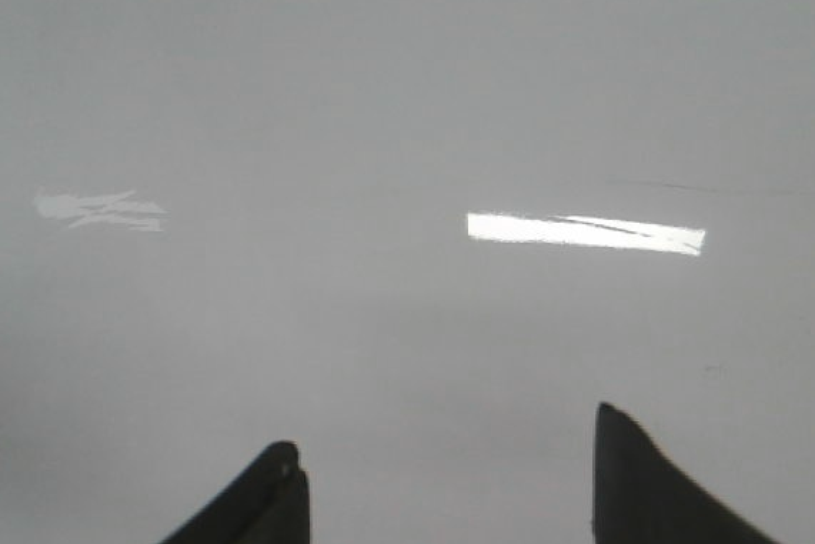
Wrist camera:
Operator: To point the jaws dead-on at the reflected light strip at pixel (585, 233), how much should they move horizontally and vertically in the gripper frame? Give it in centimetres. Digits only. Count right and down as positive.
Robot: 7.6, 3.4
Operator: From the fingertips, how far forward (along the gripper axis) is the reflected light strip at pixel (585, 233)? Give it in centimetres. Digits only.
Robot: 28.1
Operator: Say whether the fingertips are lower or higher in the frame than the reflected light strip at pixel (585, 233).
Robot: lower
